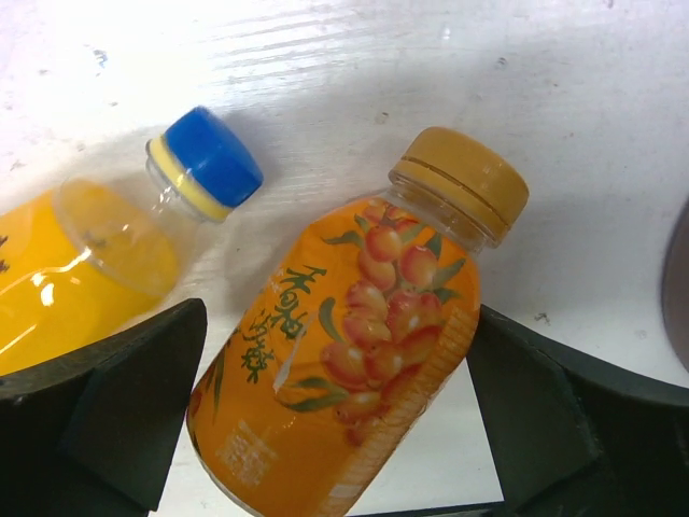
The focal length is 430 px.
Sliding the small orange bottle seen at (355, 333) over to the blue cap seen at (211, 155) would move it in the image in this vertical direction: up.
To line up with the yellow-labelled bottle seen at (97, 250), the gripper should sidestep left.
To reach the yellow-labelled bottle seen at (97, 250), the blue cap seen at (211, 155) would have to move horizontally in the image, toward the left.
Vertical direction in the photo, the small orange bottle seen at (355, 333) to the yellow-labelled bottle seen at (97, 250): up.
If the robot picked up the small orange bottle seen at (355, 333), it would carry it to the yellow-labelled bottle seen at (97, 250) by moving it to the left in the frame.
